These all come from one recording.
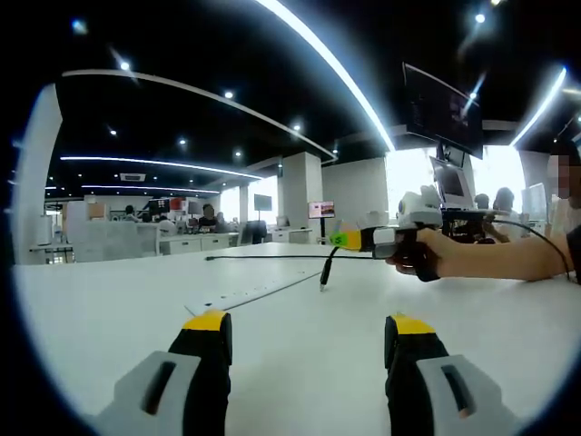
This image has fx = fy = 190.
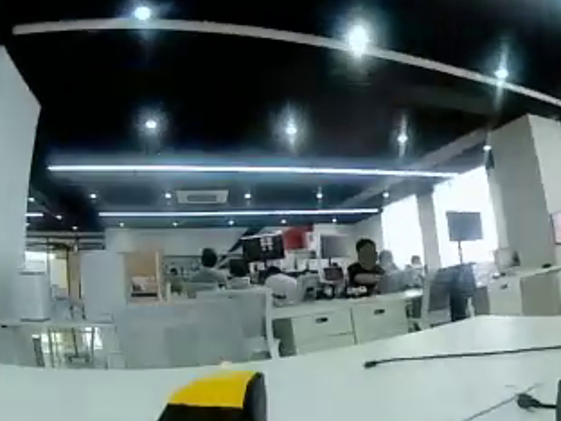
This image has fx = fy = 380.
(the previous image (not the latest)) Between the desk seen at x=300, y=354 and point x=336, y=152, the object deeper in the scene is point x=336, y=152.
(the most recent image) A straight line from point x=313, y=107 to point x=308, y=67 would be 2.6 ft long.
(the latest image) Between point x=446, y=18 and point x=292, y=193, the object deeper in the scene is point x=292, y=193.
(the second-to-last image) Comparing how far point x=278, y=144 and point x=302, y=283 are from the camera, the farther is point x=278, y=144.
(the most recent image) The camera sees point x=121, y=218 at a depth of 19.9 ft.
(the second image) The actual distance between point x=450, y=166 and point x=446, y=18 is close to 12.1 ft.
